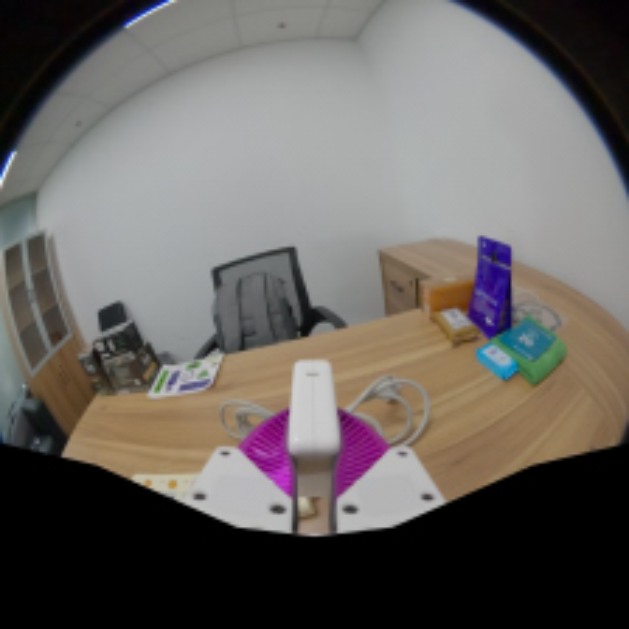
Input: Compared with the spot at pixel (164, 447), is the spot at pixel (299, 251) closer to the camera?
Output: no
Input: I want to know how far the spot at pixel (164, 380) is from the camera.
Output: approx. 0.52 m
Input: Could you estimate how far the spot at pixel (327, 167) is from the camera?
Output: approx. 1.40 m
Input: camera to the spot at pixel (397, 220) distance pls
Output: approx. 1.59 m
